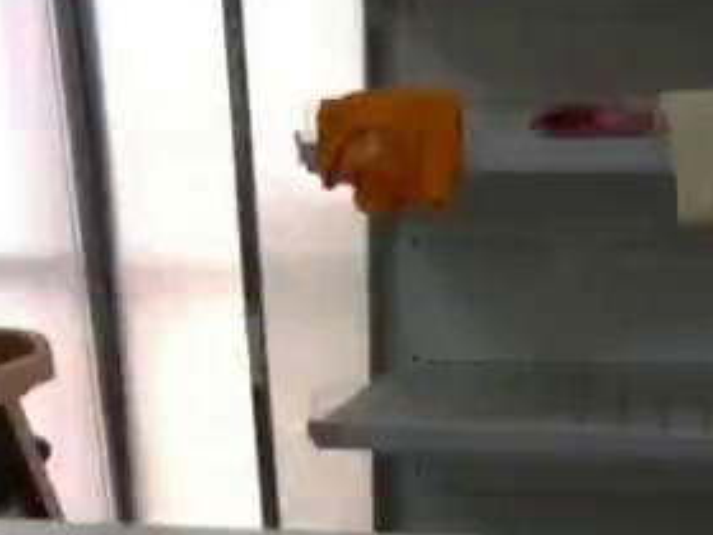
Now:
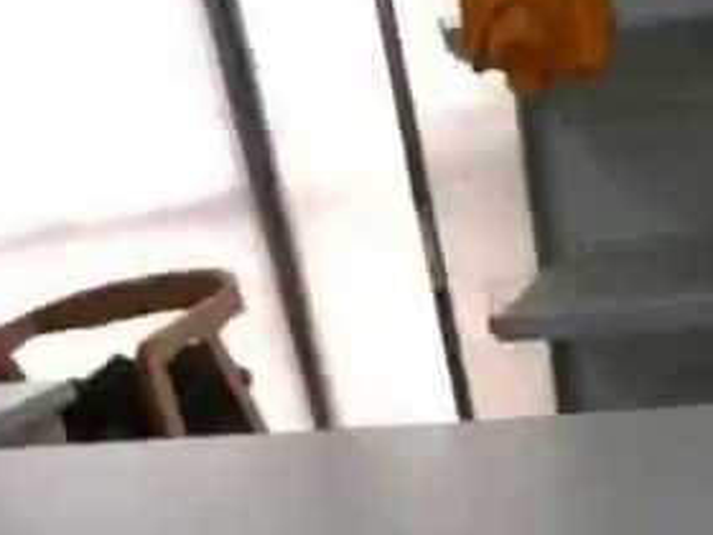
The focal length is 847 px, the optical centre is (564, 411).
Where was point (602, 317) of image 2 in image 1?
[432, 433]
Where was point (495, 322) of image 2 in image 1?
[316, 427]
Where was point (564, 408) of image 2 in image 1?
[384, 524]
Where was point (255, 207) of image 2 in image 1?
[81, 273]
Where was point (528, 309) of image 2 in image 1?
[356, 417]
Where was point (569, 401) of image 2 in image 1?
[388, 517]
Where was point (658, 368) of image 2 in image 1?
[475, 488]
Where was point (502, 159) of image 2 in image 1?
[348, 267]
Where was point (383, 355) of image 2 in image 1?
[197, 443]
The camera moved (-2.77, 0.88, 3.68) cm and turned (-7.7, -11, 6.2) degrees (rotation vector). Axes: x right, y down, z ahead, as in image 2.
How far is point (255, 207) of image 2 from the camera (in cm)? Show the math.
Same point in image 1: (81, 273)
Lens distortion: small
Without the rotation = (81, 273) rotated by (7.7, 11, -6.2) degrees = (251, 212)
Parallax in y = 212 - 207 = 5 px, too small to triangulate
Depth ≈ 184.4 cm
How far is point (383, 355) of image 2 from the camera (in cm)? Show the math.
Same point in image 1: (197, 443)
Lens distortion: small
Without the rotation = (197, 443) rotated by (7.7, 11, -6.2) degrees = (376, 359)
Parallax in x = 376 - 383 = -7 px, too small to triangulate
Depth ≈ 191.9 cm
